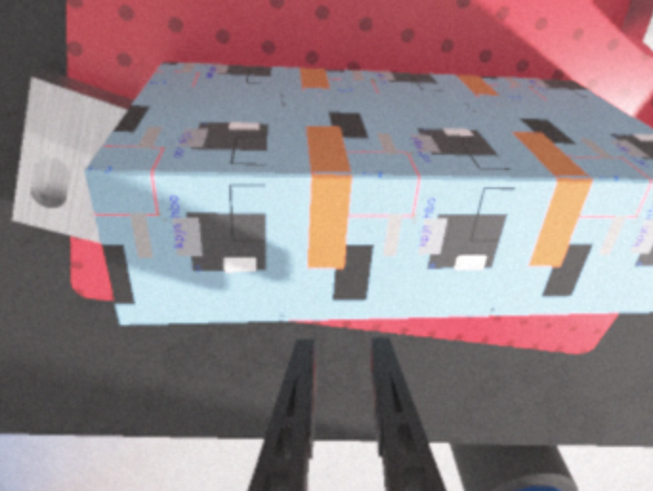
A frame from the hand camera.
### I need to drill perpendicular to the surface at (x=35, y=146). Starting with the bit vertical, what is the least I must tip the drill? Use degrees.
0

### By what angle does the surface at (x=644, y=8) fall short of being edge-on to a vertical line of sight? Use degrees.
1

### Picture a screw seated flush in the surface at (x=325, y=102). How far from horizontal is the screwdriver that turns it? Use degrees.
0

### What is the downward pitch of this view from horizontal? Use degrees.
54

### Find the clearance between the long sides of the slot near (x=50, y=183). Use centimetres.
1.4

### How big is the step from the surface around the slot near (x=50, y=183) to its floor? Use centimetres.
0.8

